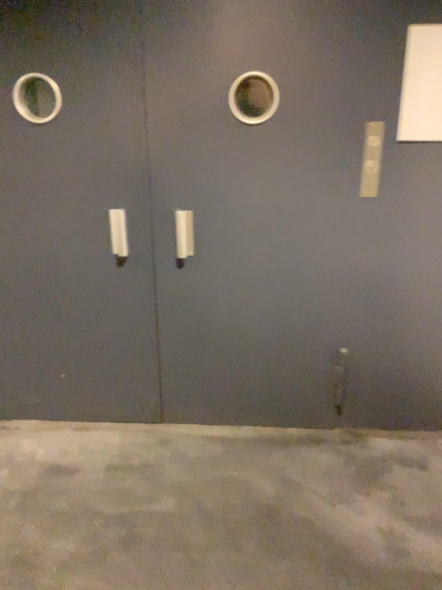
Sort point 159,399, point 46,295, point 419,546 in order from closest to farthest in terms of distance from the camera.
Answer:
point 419,546 → point 46,295 → point 159,399

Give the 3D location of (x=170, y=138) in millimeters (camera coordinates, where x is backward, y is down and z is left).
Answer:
(-2064, -627, 208)

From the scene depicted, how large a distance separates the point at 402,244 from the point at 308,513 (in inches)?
47.2

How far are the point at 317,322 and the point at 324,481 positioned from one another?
70cm

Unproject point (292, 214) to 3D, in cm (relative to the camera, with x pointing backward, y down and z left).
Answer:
(-215, -32, -32)

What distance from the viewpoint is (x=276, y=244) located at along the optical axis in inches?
86.8

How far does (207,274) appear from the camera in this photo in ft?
7.44

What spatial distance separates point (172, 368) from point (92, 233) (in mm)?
766

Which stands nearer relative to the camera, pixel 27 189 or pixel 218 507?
pixel 218 507

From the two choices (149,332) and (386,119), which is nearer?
(386,119)

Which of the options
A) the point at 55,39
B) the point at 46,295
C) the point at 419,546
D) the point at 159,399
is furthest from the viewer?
the point at 159,399

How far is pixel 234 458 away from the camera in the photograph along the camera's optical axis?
2268 millimetres

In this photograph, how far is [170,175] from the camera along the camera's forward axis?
2.12 meters

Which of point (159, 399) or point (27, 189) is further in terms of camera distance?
point (159, 399)

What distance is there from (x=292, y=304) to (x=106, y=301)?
88 cm

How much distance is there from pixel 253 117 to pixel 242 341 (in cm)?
101

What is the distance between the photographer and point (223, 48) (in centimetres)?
193

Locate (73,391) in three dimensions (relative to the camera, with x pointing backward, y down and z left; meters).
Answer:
(-2.52, 0.53, 0.75)

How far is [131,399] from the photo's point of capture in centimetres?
252

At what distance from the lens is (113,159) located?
211 centimetres

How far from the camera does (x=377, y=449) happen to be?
2.34 m

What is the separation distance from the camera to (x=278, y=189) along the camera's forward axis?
2119mm

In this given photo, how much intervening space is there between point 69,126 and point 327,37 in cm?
110
